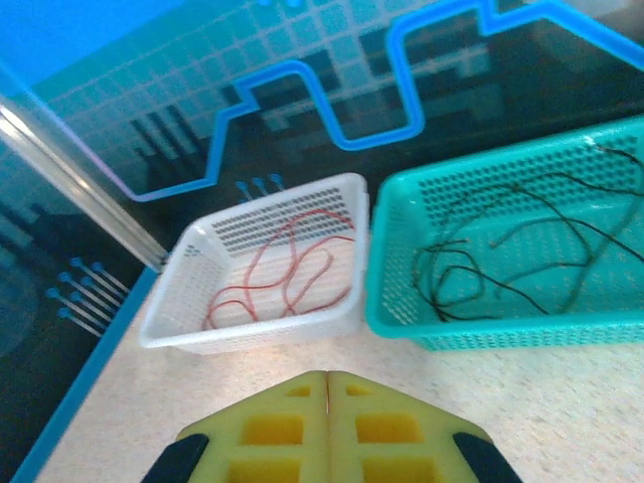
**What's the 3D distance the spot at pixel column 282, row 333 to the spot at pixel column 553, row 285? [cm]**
Best guess: 34.0 centimeters.

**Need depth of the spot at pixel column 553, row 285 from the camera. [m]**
Estimated at 0.462 meters.

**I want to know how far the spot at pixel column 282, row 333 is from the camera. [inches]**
I'd estimate 20.5 inches.

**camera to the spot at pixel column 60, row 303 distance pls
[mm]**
Estimated at 740 millimeters.

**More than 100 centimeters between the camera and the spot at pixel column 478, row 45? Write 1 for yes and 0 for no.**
0

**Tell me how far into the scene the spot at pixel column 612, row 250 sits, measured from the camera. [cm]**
Roughly 46.0 centimeters.

